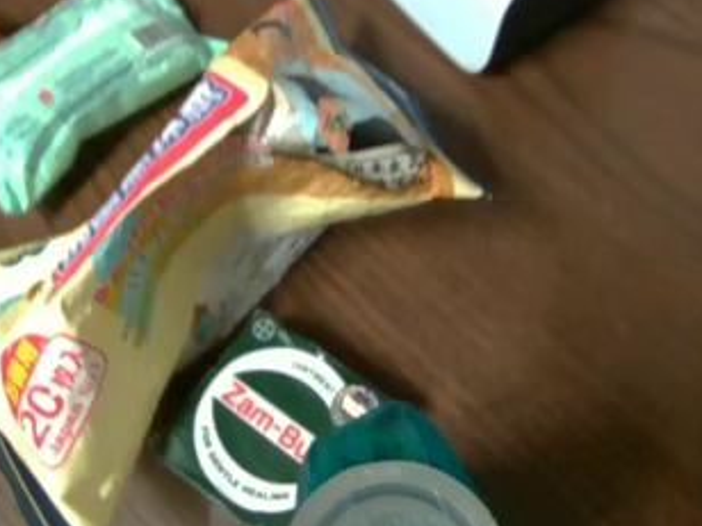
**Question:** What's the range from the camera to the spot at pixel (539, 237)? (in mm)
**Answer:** ~302 mm.

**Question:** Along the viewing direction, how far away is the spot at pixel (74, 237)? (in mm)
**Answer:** ~252 mm.

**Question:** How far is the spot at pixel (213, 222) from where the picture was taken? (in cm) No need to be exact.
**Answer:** ~27 cm.

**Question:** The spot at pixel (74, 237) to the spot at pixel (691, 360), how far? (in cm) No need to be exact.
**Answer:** ~23 cm.

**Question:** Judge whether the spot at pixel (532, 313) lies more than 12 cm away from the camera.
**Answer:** Yes.

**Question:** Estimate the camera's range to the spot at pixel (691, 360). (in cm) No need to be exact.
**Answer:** ~28 cm.

